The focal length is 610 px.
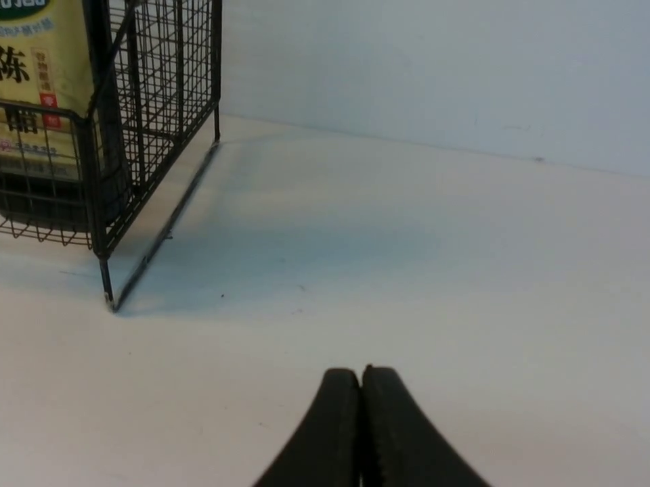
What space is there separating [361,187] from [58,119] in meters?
0.263

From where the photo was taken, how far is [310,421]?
9.3 cm

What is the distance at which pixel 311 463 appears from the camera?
0.265 feet

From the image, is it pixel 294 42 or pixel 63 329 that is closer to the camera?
pixel 63 329

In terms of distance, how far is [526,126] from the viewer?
555mm

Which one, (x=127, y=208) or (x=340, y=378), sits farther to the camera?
(x=127, y=208)

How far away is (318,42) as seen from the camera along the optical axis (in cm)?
54.1

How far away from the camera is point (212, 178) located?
1.630 feet

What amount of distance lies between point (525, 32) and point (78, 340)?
41.3 centimetres

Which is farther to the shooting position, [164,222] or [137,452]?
[164,222]

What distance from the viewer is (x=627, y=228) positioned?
487 mm

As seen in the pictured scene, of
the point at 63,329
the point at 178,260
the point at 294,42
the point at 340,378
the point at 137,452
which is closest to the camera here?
the point at 340,378

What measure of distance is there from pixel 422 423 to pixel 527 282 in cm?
34.9

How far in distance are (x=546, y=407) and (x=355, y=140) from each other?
1.057 feet

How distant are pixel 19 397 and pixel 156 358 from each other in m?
0.066

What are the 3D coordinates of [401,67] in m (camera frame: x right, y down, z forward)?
(0.068, -0.155, 0.542)

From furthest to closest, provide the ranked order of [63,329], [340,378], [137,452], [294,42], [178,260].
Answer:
[294,42] → [178,260] → [63,329] → [137,452] → [340,378]

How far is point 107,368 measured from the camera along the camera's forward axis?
12.76 inches

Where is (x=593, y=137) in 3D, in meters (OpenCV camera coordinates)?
(0.241, -0.095, 0.551)

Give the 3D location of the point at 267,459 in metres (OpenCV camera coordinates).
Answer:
(-0.027, 0.101, 0.287)

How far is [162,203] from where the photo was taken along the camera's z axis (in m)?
0.456

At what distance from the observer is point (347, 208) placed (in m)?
0.476

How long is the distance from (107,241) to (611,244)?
0.360m
